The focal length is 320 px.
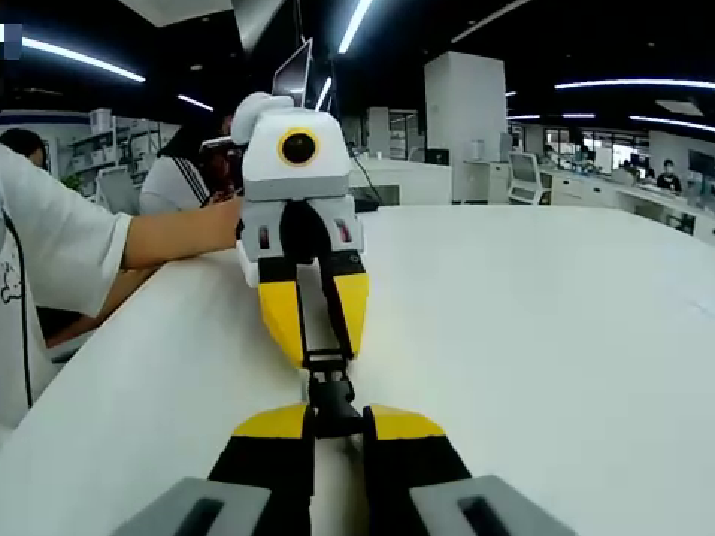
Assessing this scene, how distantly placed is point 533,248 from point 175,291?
17.81 inches

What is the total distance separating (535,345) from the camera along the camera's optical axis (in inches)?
7.86

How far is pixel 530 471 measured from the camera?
0.103 m

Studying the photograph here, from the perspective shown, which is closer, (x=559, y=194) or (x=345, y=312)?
(x=345, y=312)

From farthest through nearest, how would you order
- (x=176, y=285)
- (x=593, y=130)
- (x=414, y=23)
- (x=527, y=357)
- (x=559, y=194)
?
1. (x=593, y=130)
2. (x=414, y=23)
3. (x=559, y=194)
4. (x=176, y=285)
5. (x=527, y=357)

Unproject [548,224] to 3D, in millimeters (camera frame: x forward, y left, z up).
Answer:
(525, -367, 85)

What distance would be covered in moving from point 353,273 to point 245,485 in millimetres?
148

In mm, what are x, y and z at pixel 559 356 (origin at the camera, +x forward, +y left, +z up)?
(185, -143, -61)

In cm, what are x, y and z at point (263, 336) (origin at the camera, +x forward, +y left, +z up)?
(21.0, 6.5, -4.8)

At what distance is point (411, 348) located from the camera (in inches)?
7.88

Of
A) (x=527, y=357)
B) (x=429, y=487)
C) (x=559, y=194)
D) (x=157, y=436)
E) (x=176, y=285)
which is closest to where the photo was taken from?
(x=429, y=487)

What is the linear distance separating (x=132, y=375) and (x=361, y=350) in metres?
0.151

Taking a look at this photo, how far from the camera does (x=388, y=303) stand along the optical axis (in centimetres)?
26.1

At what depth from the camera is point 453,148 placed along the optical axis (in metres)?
4.328

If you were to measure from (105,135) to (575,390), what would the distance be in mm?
6776

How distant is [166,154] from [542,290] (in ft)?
5.151

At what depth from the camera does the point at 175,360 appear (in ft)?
0.572

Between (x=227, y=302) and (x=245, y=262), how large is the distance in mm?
80

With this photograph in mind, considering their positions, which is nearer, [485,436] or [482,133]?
[485,436]

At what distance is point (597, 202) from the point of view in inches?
84.08

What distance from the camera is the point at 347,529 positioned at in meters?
0.084

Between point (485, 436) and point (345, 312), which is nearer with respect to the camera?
point (485, 436)

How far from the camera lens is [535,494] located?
0.091m
